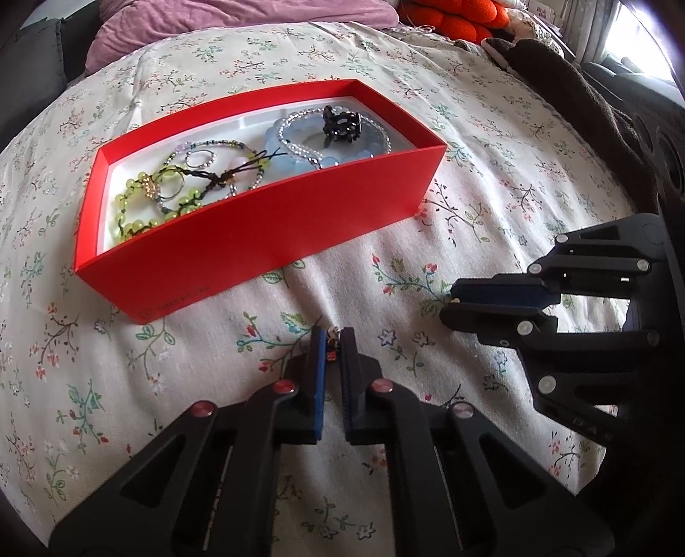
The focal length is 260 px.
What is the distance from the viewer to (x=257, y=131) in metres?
0.14

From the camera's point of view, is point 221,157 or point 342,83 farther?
point 342,83

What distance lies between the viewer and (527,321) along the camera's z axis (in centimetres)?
8.6

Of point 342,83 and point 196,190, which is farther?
point 342,83

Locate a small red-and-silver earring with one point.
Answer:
(333, 345)

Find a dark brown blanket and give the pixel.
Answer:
[577, 94]

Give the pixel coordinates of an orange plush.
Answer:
(453,16)

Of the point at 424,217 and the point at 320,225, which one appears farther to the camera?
the point at 424,217

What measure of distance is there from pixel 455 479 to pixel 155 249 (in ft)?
0.40

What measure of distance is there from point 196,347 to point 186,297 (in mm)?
25

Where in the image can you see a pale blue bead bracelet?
(291, 145)

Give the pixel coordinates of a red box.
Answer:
(256, 231)

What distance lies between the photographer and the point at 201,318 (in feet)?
0.39

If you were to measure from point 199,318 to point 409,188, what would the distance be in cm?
12.9

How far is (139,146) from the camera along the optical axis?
0.373 feet

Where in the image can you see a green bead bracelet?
[141, 214]

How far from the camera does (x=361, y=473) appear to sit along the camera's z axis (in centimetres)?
8.8

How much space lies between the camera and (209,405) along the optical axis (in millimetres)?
67

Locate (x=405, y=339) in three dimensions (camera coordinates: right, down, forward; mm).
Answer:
(37, 35, 125)

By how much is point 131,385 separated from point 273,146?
0.14 meters

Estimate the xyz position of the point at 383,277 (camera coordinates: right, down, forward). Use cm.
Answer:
(2.8, 0.4, 14.1)

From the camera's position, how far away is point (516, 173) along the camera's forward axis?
20.7 cm

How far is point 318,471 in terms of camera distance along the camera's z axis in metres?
0.09
